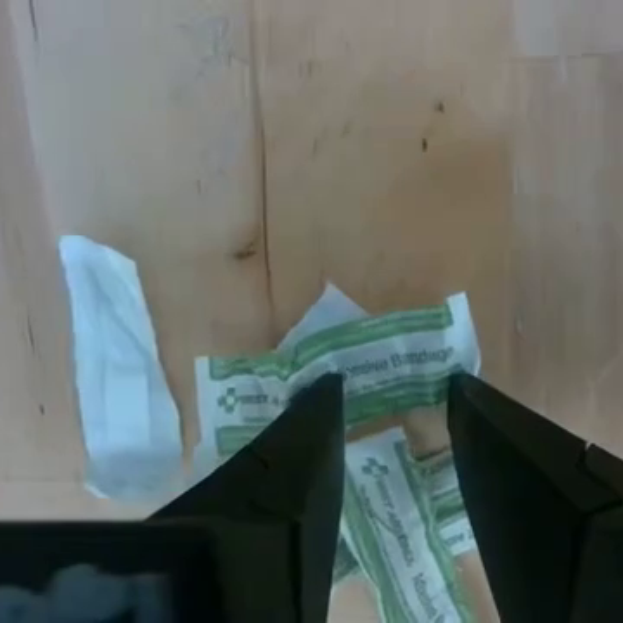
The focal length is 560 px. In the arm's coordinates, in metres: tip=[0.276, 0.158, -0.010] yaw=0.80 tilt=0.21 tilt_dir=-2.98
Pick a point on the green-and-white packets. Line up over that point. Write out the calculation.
Green-and-white packets: pixel (345, 362)
Spot straight below the gripper: (412, 402)
Offset right in the picture ≈ -0.013 m
Offset up in the picture ≈ 0.009 m
Picture right, in the arm's axes = (cos(yaw), sin(yaw)) = (cos(0.80), sin(0.80)) = (0.697, 0.717)
Picture up, in the arm's axes = (-sin(yaw), cos(yaw)) = (-0.717, 0.697)
Move = offset right * picture right + offset up * picture up = -0.013 * (0.697, 0.717) + 0.009 * (-0.717, 0.697) = (-0.016, -0.003) m
Goal = tip + move = (0.276, 0.158) + (-0.016, -0.003) = (0.260, 0.155) m
Length of the move = sqrt((-0.016)^2 + (-0.003)^2) = 0.016 m
Lined up already (within 0.02 m)? 0.016 < 0.02, so yes
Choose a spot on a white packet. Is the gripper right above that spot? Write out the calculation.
White packet: pixel (120, 371)
Spot straight below the gripper: (412, 402)
Offset right in the picture ≈ -0.059 m
Offset up in the picture ≈ 0.004 m
Picture right, in the arm's axes = (cos(yaw), sin(yaw)) = (cos(0.80), sin(0.80)) = (0.697, 0.717)
Picture up, in the arm's axes = (-sin(yaw), cos(yaw)) = (-0.717, 0.697)
Move = offset right * picture right + offset up * picture up = -0.059 * (0.697, 0.717) + 0.004 * (-0.717, 0.697) = (-0.044, -0.040) m
Goal = tip + move = (0.276, 0.158) + (-0.044, -0.040) = (0.232, 0.118) m
Length of the move = sqrt((-0.044)^2 + (-0.040)^2) = 0.059 m
Lined up (within 0.02 m)? 0.059 >= 0.02, so no
